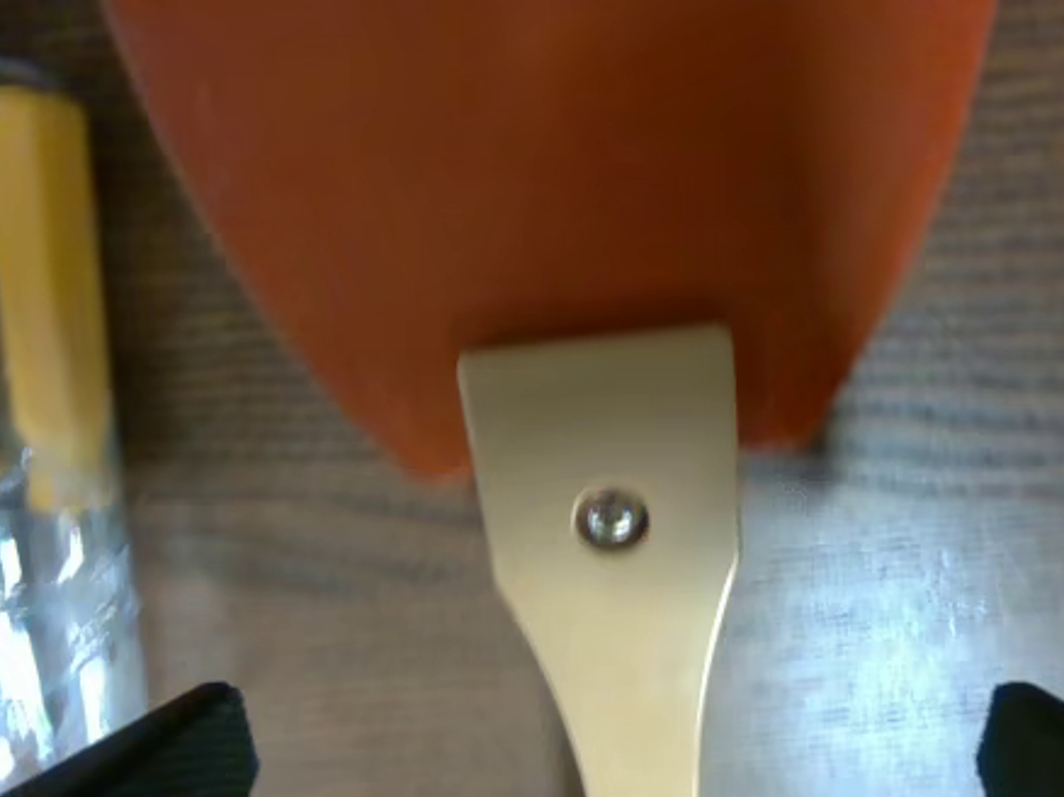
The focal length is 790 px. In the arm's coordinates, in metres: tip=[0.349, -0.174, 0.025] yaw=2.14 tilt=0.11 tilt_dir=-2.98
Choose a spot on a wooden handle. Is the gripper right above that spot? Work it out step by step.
Wooden handle: pixel (601, 414)
Where the gripper would land: (601, 646)
Gap right in the image ≈ 0.000 m
Gap up in the image ≈ 0.034 m
Image right, in the arm's axes = (cos(yaw), sin(yaw)) = (cos(2.14), sin(2.14)) = (-0.539, 0.842)
Image up, in the arm's axes = (-sin(yaw), cos(yaw)) = (-0.842, -0.539)
Move = gap right × image right + gap up × image up = 0.000 × (-0.539, 0.842) + 0.034 × (-0.842, -0.539) = (-0.029, -0.018) m
Goal = tip + move = (0.349, -0.174) + (-0.029, -0.018) = (0.320, -0.192) m
Length of the move = √((-0.029)² + (-0.018)²) = 0.034 m
Lined up (within 0.02 m)? 0.034 ≥ 0.02, so no
